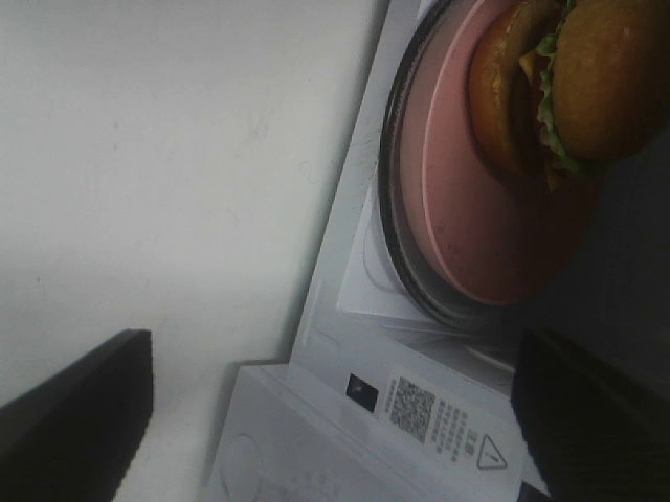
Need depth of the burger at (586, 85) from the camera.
27.4 centimeters
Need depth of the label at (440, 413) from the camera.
20.2 centimeters
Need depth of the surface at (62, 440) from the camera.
8.2 centimeters
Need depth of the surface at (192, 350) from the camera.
30.0 centimeters
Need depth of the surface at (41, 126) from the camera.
23.7 centimeters
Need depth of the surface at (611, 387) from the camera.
9.0 centimeters
